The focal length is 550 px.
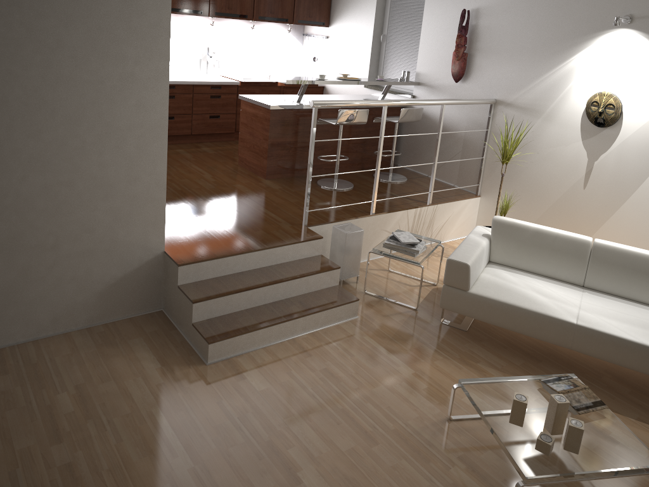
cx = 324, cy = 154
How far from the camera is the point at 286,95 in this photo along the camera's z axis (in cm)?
645

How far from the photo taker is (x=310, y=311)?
3864 millimetres

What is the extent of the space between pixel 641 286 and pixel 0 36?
4374 mm

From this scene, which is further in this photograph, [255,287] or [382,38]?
[382,38]

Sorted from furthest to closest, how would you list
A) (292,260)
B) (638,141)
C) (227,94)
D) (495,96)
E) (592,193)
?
(227,94) > (495,96) > (592,193) > (638,141) > (292,260)

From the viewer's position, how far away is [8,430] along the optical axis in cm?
275

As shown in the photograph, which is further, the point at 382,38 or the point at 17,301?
the point at 382,38

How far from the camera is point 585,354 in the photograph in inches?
141

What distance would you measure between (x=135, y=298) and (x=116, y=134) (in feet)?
3.85

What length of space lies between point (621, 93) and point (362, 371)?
321cm

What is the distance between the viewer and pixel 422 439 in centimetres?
296

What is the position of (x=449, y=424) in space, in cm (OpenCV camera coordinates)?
(69, 150, 309)

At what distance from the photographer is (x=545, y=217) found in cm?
538

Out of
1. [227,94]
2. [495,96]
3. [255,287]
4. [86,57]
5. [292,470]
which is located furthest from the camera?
[227,94]

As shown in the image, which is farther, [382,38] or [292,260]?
[382,38]

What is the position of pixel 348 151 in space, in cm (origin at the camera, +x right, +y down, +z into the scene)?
(28, -3, 641)

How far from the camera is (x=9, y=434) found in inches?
108

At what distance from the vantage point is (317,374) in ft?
11.2

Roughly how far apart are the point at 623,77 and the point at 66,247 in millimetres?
4502

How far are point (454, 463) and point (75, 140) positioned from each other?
2781mm

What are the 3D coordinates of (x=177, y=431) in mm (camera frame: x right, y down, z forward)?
(-755, 1424, 2856)

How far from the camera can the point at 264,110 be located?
5.74m

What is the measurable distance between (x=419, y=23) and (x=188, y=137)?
10.5 feet
